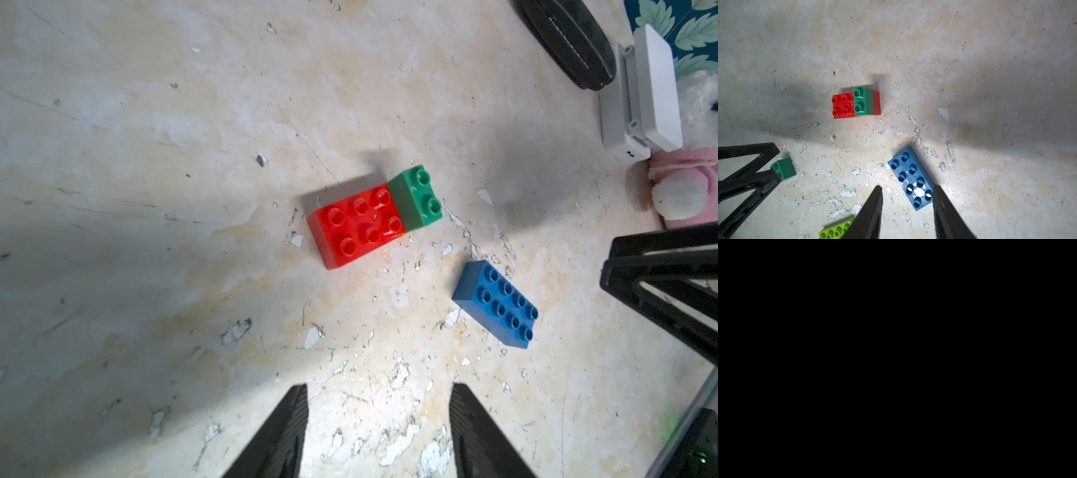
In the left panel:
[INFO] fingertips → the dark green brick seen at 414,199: 10 centimetres.
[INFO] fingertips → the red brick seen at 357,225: 9 centimetres.
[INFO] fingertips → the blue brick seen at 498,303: 13 centimetres.
